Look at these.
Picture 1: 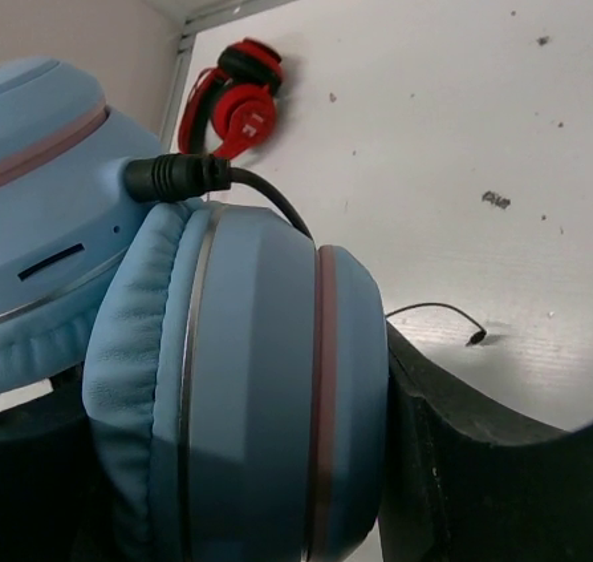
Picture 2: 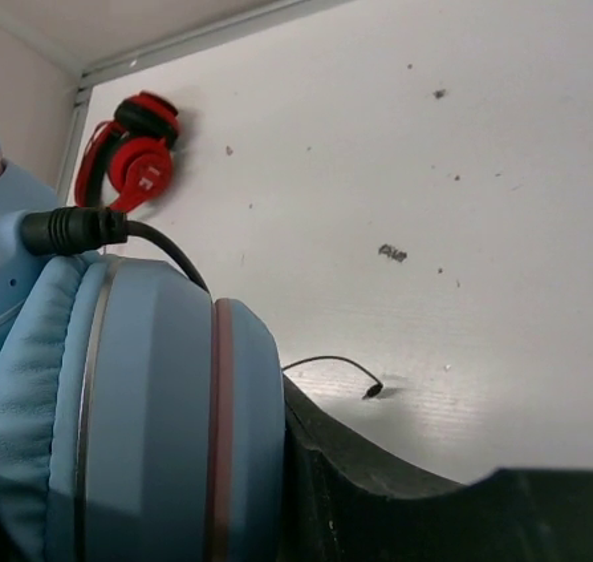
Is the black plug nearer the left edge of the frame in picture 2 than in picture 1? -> Yes
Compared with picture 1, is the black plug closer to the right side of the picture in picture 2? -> No
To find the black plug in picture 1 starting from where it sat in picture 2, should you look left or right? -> Right
